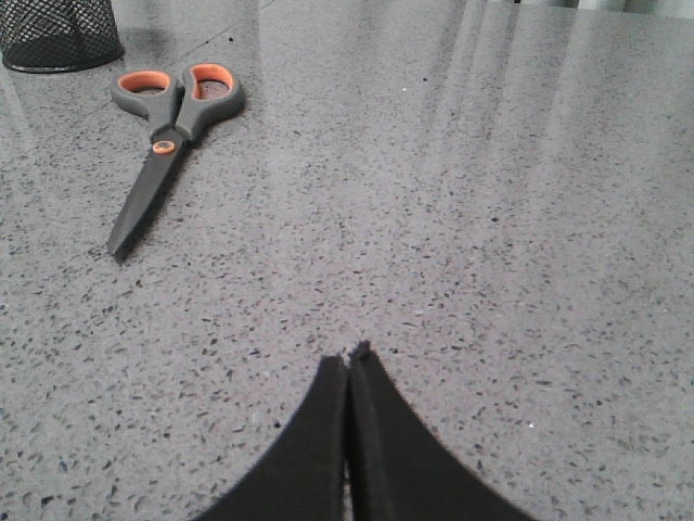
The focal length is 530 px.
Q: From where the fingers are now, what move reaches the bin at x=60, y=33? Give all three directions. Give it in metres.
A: Looks like 0.193 m left, 0.080 m up and 0.294 m forward.
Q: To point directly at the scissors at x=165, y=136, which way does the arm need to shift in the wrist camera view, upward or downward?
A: I'd say up.
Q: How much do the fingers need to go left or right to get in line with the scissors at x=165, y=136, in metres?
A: My estimate is 0.096 m left.
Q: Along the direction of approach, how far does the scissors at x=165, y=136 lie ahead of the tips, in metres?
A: 0.187 m from the fingertips.
